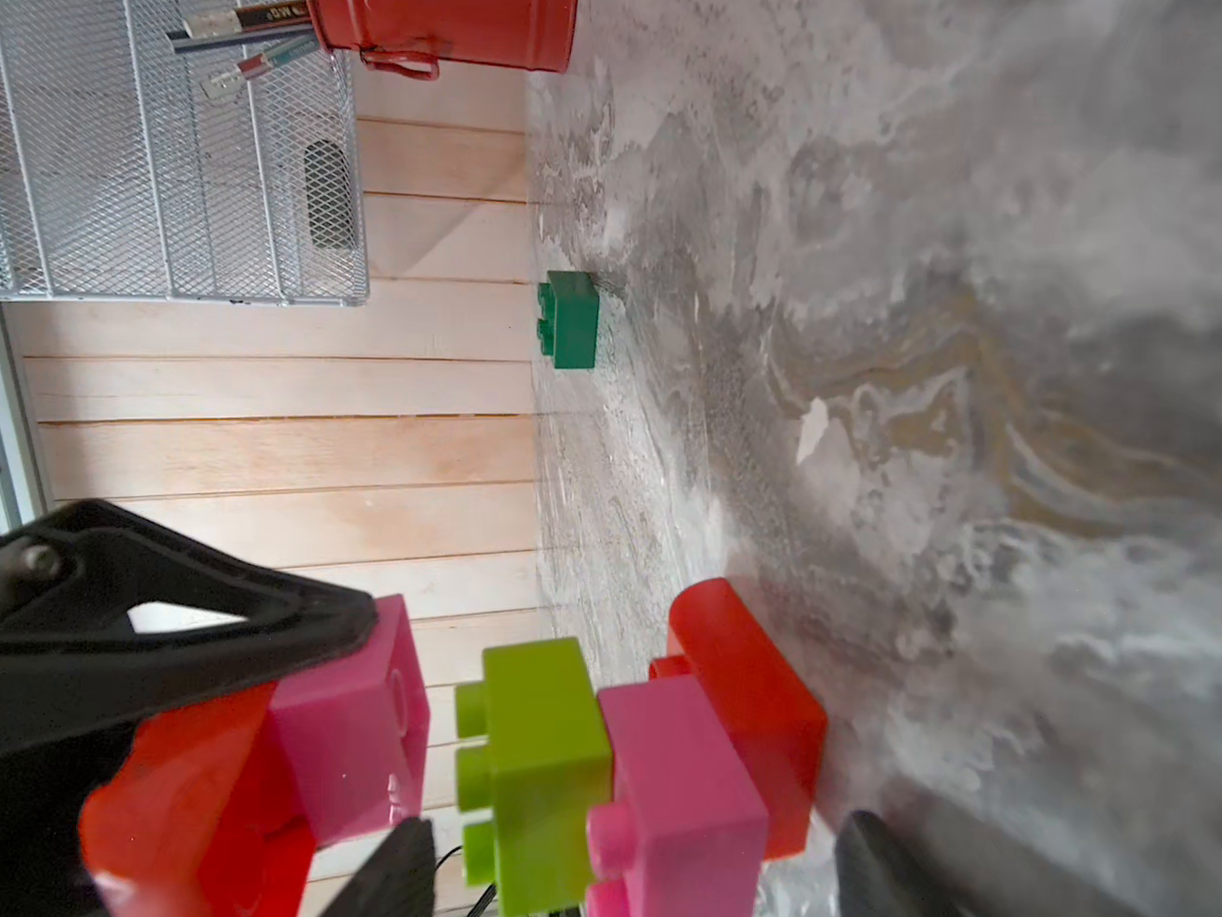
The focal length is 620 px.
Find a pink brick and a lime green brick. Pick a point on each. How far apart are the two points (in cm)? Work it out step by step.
Pink brick: pixel (679, 835), depth ≈ 8.6 cm
Lime green brick: pixel (542, 785), depth ≈ 9.4 cm
Offset in the image plane ≈ 2.0 cm
Depth offset = 9.4 − 8.6 = 0.8 cm
Distance = √(offset in the image plane² + depth offset²) = √(2.0² + 0.8²) = 2.2 cm
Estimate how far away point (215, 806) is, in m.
0.087
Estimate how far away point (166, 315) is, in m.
0.522
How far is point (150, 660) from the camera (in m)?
0.103
